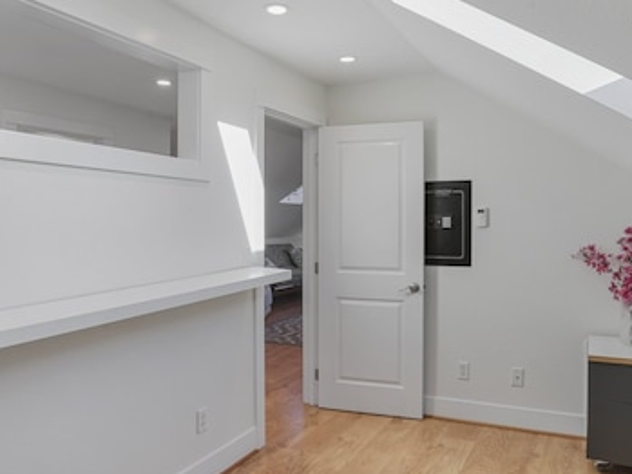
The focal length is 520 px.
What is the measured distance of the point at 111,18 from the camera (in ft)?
7.02

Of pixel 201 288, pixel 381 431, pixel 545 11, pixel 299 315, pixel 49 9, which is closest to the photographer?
pixel 545 11

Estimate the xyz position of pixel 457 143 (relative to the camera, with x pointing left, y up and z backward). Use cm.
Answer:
(-98, 65, -354)

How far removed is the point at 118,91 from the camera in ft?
15.3

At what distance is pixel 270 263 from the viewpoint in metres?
8.00

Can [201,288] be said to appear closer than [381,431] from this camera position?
Yes

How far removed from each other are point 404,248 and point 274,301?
466cm

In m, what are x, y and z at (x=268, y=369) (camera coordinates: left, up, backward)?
(0.42, -1.18, -4.85)

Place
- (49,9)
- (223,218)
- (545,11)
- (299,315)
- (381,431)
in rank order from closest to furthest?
(545,11) → (49,9) → (223,218) → (381,431) → (299,315)

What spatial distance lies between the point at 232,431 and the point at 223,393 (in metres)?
0.24

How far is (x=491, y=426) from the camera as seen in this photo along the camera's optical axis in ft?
11.5

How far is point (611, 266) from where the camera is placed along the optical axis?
3.10 metres

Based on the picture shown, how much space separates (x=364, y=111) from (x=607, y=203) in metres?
1.74

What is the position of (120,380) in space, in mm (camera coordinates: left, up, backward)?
(826, -601, -2311)

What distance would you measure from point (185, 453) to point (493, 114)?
2707mm

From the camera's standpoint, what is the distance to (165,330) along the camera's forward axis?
2.53m

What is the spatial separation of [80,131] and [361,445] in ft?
12.1

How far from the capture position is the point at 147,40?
232 centimetres

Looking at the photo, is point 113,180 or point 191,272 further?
point 191,272

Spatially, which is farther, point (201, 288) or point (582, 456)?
point (582, 456)

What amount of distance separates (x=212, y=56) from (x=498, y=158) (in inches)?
76.2

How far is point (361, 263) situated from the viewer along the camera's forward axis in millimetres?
3787

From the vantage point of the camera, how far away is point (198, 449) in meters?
2.75
